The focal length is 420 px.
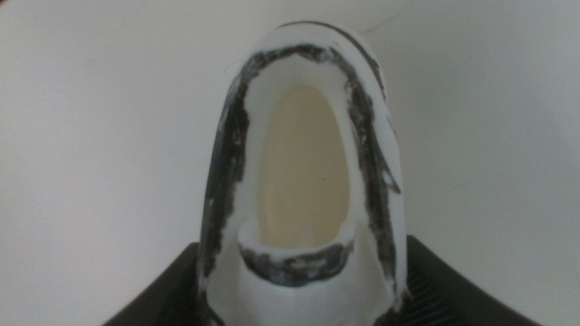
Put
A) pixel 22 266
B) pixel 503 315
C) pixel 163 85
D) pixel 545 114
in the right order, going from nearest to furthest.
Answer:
pixel 503 315, pixel 545 114, pixel 163 85, pixel 22 266

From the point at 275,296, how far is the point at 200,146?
0.08 m

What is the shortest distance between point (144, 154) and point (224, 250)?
0.08 meters

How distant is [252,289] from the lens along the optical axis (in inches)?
3.39

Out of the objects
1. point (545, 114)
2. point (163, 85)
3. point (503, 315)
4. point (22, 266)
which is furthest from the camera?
point (22, 266)

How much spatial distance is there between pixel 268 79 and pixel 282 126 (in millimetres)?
26

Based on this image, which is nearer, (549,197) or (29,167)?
(549,197)

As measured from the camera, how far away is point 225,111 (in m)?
0.10

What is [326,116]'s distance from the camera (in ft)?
0.41

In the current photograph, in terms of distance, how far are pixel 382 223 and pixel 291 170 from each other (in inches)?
1.70

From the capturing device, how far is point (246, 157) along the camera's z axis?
0.10 m

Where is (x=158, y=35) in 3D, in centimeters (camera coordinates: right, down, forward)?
(-4.6, -4.5, 15.0)

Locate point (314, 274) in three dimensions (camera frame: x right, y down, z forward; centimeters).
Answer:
(0.5, 2.2, 8.2)

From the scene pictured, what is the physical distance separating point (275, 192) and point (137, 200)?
0.211 ft

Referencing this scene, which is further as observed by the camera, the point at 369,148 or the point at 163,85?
the point at 163,85

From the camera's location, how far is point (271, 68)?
0.10 metres

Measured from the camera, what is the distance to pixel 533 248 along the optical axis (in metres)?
0.14

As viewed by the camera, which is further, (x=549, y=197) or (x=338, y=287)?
(x=549, y=197)

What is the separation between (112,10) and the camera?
152 millimetres

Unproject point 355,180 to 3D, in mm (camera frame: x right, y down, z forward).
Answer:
(15, 4, 98)

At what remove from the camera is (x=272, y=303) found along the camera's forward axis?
0.277ft

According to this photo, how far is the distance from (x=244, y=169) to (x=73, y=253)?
111 millimetres

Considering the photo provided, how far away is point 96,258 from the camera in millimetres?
170
